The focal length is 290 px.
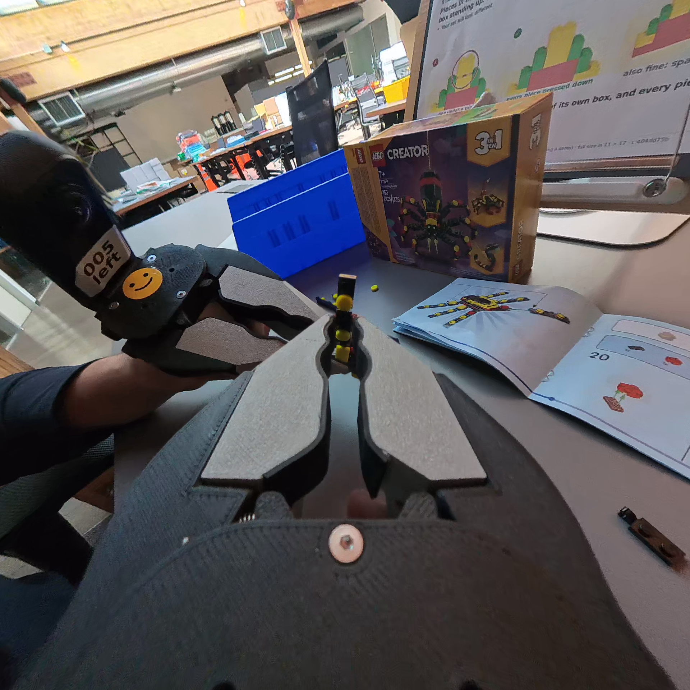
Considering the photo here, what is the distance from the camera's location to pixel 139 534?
0.177ft

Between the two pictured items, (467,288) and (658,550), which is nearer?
(658,550)

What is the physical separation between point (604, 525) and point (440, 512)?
0.453 feet

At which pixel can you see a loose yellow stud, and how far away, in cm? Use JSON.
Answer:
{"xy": [374, 288], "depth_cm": 34.7}

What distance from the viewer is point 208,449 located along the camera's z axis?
0.070 meters

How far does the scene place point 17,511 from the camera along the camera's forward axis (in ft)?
1.074

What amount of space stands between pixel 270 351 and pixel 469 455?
124 millimetres

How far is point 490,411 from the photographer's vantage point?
195mm

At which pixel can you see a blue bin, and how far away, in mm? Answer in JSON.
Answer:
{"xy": [298, 220], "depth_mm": 399}

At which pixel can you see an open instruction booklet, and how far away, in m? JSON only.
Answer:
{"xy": [523, 336], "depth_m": 0.213}

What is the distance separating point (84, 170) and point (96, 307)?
3.30 inches

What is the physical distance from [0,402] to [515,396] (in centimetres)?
43.0

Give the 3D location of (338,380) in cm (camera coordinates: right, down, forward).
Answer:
(-0.6, 3.2, 25.7)

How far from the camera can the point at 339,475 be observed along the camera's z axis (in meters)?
0.193

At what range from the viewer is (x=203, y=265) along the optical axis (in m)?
0.191

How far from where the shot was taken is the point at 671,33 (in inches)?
7.65

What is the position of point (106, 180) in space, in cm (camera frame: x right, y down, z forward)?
(-406.1, -280.0, 493.0)

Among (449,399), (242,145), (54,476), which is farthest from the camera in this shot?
(242,145)

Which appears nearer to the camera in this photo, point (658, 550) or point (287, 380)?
point (287, 380)

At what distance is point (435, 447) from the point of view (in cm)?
7.1
